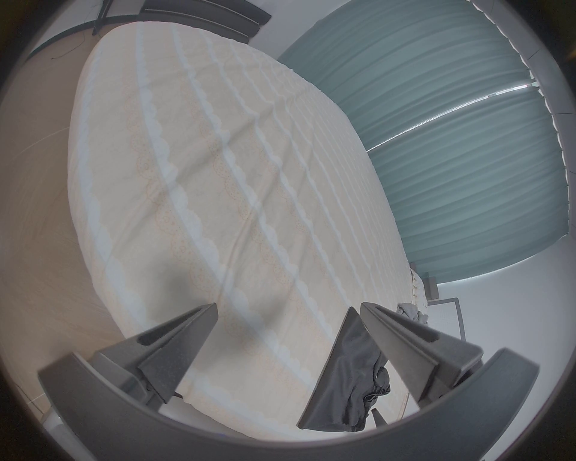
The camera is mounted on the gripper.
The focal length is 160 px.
how far between the spot at pixel (271, 260) and the spot at pixel (349, 215)
Use millimeters. Digits only.
=> 271
how far between the spot at pixel (388, 191) and the spot at pixel (226, 284)
Use millimeters. Digits only.
=> 1702
how far between the spot at pixel (154, 253) and the spot at pixel (328, 169)
Use millimeters. Digits only.
=> 373
Depth of the spot at pixel (271, 260) from the viewer in millimeters? Digits only.
=> 177
